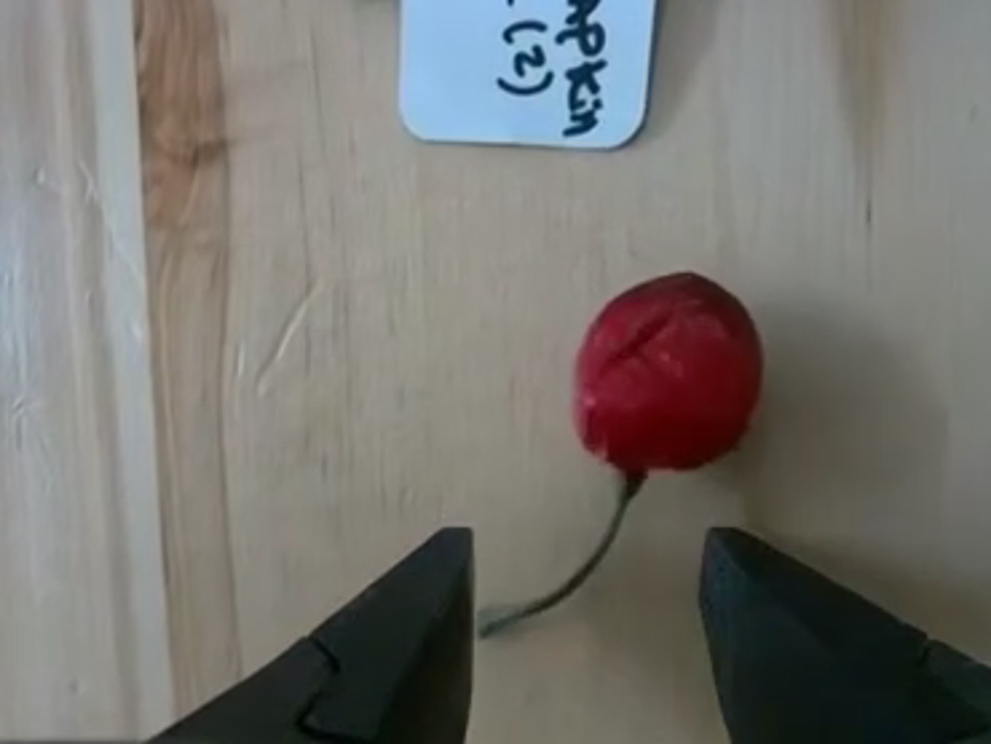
Moving straight along its axis, the tool tip reaches the level of the white tag after 3.3 centimetres.
As shown by the wrist cam, the gripper reaches the white tag in aim by moving up.
The left/right gap between the gripper fingers and the white tag measures 1.0 centimetres to the left.
Relative to the gripper's fingertips, the red fruit at (670,351) is positioned 0.6 centimetres to the right, 2.9 centimetres up and 0.2 centimetres back.
